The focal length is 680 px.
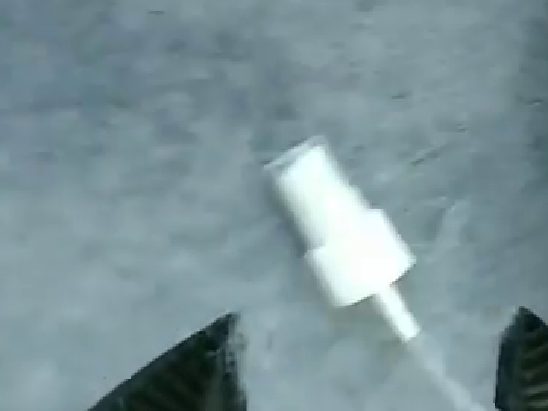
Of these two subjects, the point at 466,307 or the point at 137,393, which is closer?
the point at 137,393

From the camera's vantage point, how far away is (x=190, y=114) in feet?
0.599

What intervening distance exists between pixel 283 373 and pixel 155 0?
106 mm

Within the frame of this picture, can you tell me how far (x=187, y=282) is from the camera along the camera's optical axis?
18.8 cm

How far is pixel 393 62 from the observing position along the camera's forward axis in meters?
0.180

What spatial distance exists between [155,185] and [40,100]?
3.7 cm

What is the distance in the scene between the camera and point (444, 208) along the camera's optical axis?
0.185 meters

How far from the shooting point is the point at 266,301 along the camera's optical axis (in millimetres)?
189

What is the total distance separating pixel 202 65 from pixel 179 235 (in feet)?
0.150

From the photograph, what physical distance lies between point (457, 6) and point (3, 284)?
142 millimetres

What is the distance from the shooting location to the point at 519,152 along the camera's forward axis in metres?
0.183

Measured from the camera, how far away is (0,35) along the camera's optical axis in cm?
18.0

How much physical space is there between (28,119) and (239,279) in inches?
2.77

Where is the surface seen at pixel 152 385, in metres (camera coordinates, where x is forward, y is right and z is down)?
(0.109, -0.019, 0.029)

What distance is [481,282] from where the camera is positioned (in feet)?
0.617

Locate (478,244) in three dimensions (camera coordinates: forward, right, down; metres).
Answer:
(0.187, 0.056, 0.011)

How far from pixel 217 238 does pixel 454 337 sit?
7.1cm

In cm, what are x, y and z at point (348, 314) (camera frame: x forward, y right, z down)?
(18.9, 2.1, 3.0)

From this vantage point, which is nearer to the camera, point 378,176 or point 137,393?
point 137,393

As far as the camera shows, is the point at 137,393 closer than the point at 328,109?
Yes

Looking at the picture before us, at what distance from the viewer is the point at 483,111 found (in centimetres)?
18.2
